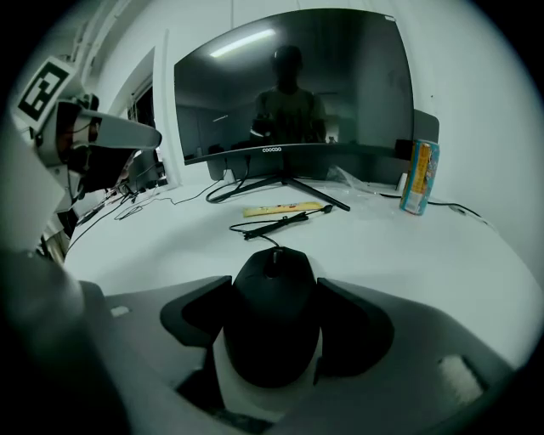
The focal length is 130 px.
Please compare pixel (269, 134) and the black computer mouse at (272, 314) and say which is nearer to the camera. black computer mouse at (272, 314)
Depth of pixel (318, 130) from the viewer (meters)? 0.221
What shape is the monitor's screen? A wide, curved rectangle.
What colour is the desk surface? The desk surface is white.
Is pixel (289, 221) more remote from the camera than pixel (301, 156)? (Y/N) N.
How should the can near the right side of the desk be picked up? Grip it gently around its sides and keep it upright, so it doesn't get dented or spill if there's anything inside.
